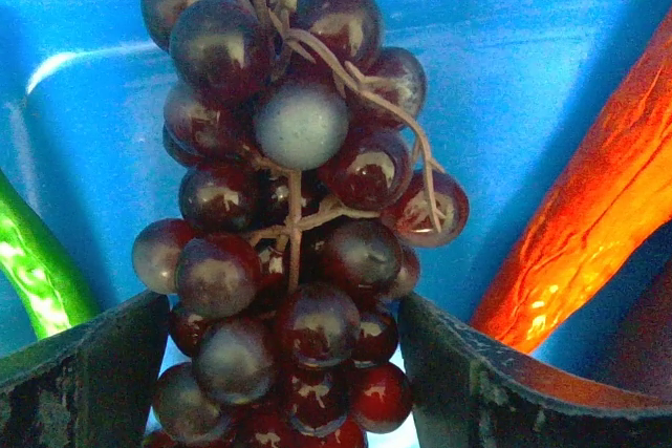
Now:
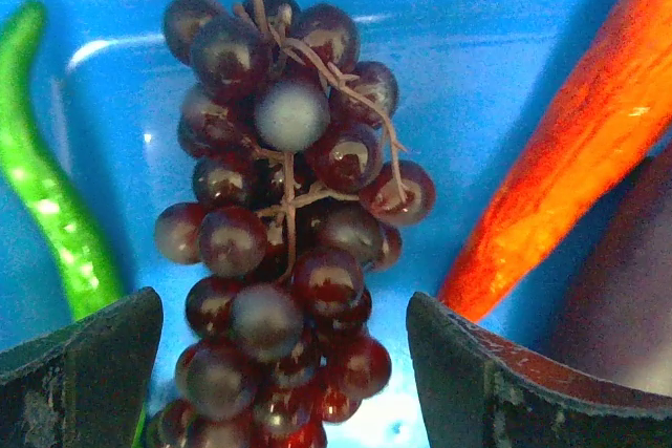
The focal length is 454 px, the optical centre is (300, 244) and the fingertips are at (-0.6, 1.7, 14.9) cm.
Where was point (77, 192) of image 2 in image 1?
[44, 230]
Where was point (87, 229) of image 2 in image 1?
[57, 272]
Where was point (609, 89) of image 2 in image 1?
out of view
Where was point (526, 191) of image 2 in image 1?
[570, 221]
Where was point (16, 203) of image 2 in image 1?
out of view
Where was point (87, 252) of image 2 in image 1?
[59, 298]
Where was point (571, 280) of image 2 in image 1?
[623, 324]
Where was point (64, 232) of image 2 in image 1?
[31, 277]
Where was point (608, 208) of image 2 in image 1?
out of view
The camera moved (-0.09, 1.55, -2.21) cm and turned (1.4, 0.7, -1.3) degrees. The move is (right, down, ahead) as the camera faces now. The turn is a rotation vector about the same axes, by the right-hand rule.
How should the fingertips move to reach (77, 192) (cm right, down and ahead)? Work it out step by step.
Same point in image 1: (44, 230)
Lens distortion: small
Corrected for the turn = (44, 230) rotated by (-1.4, -0.7, 1.3) degrees = (37, 235)
Disparity in y = 235 - 192 = 43 px
Pixels from centre = 235 - 244 = -9 px
Depth = (focal length * move down - pixels from centre * move ahead) / disparity = (454 * 1.55 - (-9) * (-2.21)) / 43 = (703.7 - 19.89) / 43 = 683.81 / 43 = 15.9 cm
Right of the camera = (x - centre x) * depth / focal length = (77 - 300) * 15.9 / 454 = -7.8 cm
Down from the camera = (y - centre y) * depth / focal length = (192 - 244) * 15.9 / 454 = -1.8 cm
Offset = (right, down, depth) - fingertips = (-7.8, -1.8, 15.9) - (-0.6, 1.7, 14.9) = (-7.2, -3.5, 1.0) cm
Between the fingers? no
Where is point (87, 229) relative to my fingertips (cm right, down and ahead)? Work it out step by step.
Same point in image 1: (57, 272)
Lens distortion: small
Corrected for the turn = (57, 272) rotated by (-1.4, -0.7, 1.3) degrees = (49, 278)
Disparity in y = 278 - 229 = 49 px
Pixels from centre = 278 - 244 = 34 px
Depth = (focal length * move down - pixels from centre * move ahead) / disparity = (454 * 1.55 - 34 * (-2.21)) / 49 = (703.7 - (-75.14)) / 49 = 778.84 / 49 = 15.9 cm
Right of the camera = (x - centre x) * depth / focal length = (87 - 300) * 15.9 / 454 = -7.5 cm
Down from the camera = (y - centre y) * depth / focal length = (229 - 244) * 15.9 / 454 = -0.5 cm
Offset = (right, down, depth) - fingertips = (-7.5, -0.5, 15.9) - (-0.6, 1.7, 14.9) = (-6.9, -2.2, 1.0) cm
Between the fingers? no
